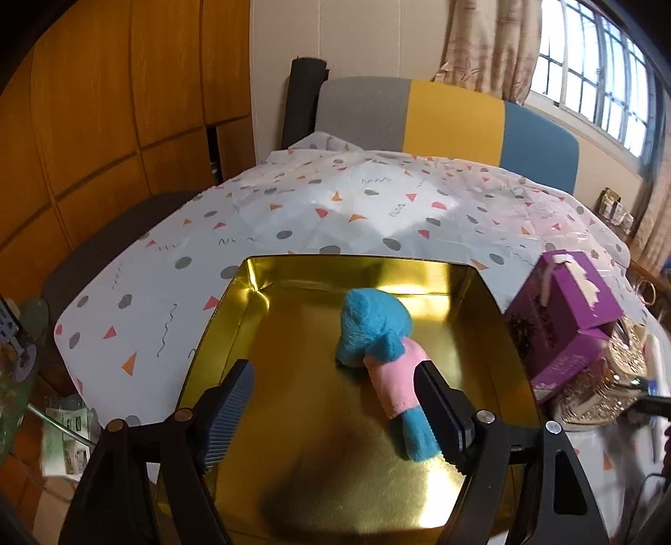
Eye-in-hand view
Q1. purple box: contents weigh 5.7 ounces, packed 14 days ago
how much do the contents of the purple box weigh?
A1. the contents of the purple box weigh 5.7 ounces.

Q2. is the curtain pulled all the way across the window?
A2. no, the window is uncovered and letting light in.

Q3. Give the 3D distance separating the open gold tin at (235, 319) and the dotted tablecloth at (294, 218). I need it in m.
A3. 0.252 m

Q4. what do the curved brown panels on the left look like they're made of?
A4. wood

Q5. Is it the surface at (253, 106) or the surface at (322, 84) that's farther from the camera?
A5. the surface at (253, 106)

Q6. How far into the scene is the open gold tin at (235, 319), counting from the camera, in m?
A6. 0.267 m

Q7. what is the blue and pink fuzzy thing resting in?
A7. the shiny gold tray

